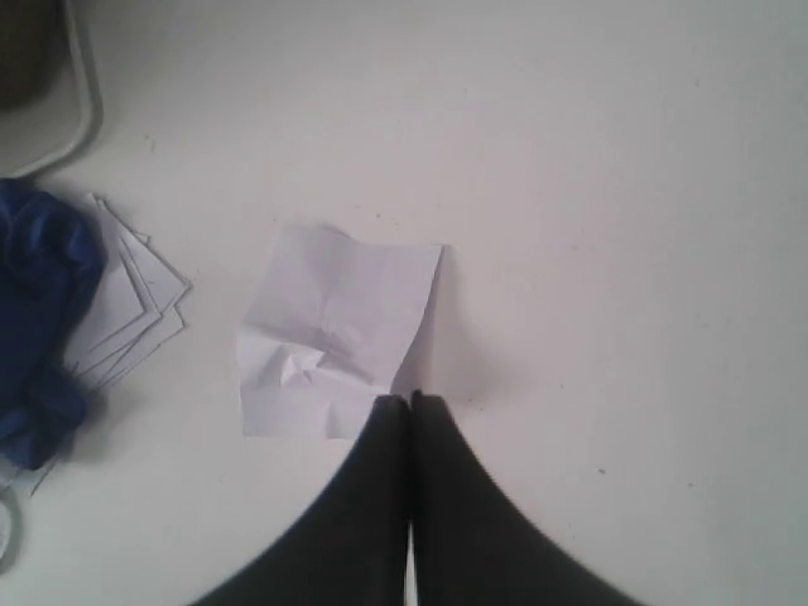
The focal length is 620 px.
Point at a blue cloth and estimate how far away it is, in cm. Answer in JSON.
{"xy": [52, 258], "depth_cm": 42.6}
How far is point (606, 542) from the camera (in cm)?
31.3
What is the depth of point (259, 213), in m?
0.421
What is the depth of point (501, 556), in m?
0.068
